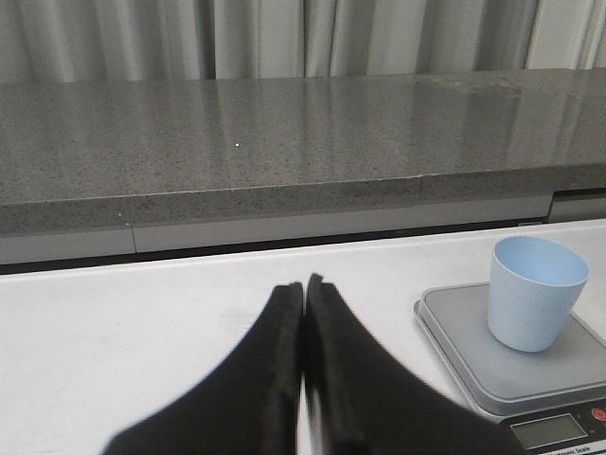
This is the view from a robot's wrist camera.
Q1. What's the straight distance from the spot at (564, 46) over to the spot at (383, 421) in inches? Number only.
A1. 55.4

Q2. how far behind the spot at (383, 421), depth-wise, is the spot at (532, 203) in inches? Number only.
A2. 24.3

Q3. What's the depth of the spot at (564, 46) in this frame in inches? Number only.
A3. 48.0

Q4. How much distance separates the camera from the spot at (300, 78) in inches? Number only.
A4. 44.7

